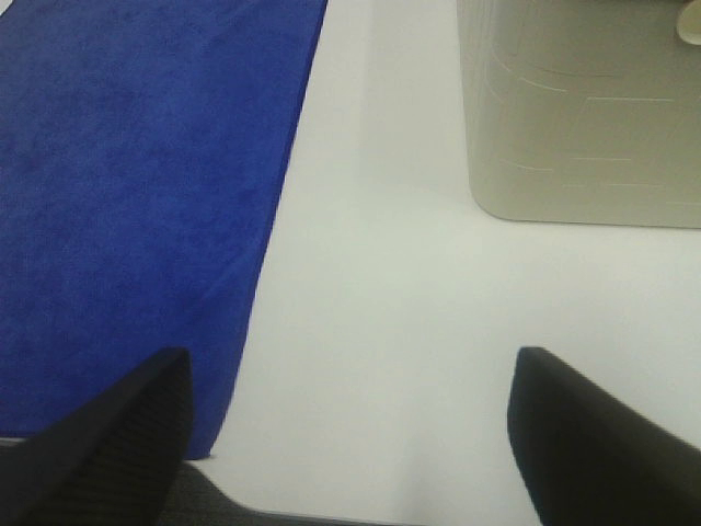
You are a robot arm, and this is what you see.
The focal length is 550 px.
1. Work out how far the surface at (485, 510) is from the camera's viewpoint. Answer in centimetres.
30.0
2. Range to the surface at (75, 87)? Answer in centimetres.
49.0
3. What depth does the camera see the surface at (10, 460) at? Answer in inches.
2.9
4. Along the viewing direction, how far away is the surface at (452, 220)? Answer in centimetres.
40.9
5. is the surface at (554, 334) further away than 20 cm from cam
yep
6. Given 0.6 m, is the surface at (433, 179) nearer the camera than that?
yep
